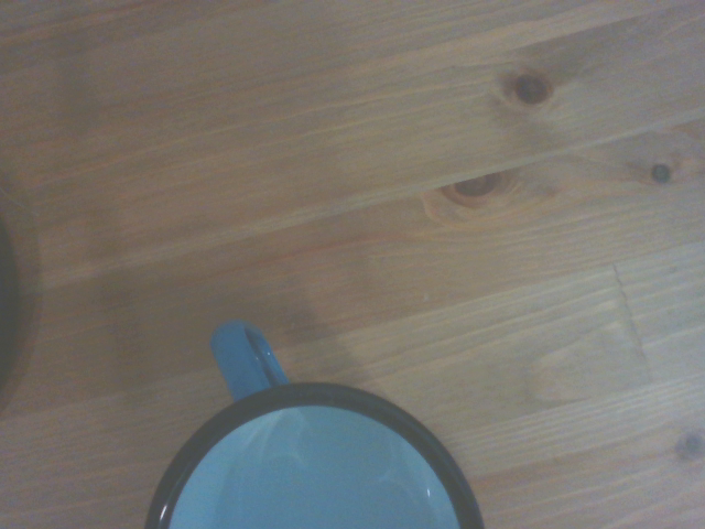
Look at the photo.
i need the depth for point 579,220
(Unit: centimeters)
25.8

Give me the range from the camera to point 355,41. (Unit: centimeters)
27.3

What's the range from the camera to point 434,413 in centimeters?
24.9

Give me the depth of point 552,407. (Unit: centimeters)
24.8

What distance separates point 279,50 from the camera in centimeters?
27.4

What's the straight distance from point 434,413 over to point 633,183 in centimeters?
11.7

